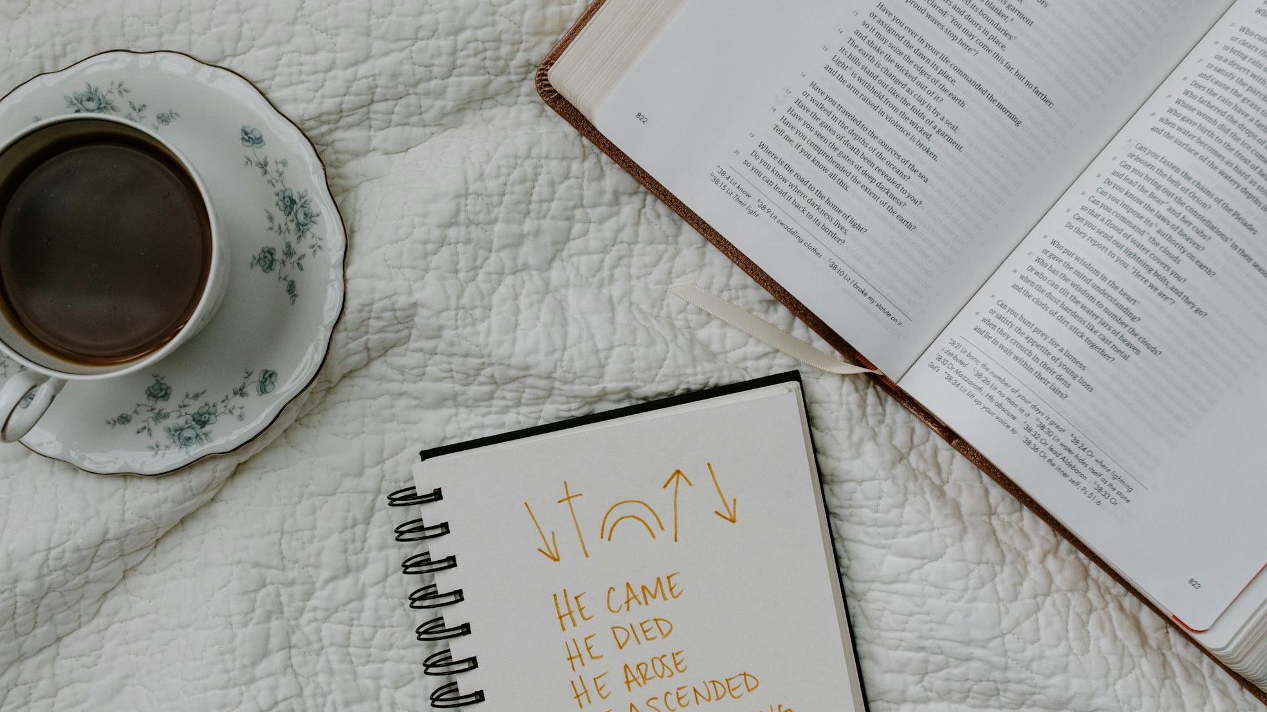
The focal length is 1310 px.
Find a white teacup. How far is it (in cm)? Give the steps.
Position in the image: (5, 310)
Edge pixels: (18, 439), (110, 116)
Size in pixels = sqrt((110 - 18)**2 + (439 - 116)**2) = 336 px
Actual size ~ 11.0 cm
Distance from the camera = focal length * actual size / size in pixels = 1310 * 11.0 / 336 = 42.9 cm
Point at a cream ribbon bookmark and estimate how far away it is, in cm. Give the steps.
Position in the image: (766, 330)
Edge pixels: (672, 286), (878, 373)
Size in pixels = sqrt((878 - 672)**2 + (373 - 286)**2) = 224 px
Actual size ~ 8.3 cm
Distance from the camera = focal length * actual size / size in pixels = 1310 * 8.3 / 224 = 48.5 cm
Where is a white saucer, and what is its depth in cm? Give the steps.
Position in the image: (260, 276)
Edge pixels: (158, 473), (188, 55)
Size in pixels = sqrt((188 - 158)**2 + (473 - 55)**2) = 419 px
Actual size ~ 15.0 cm
Distance from the camera = focal length * actual size / size in pixels = 1310 * 15.0 / 419 = 46.9 cm
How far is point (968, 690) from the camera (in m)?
0.49
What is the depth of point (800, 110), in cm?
46.7
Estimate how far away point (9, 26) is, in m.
0.49
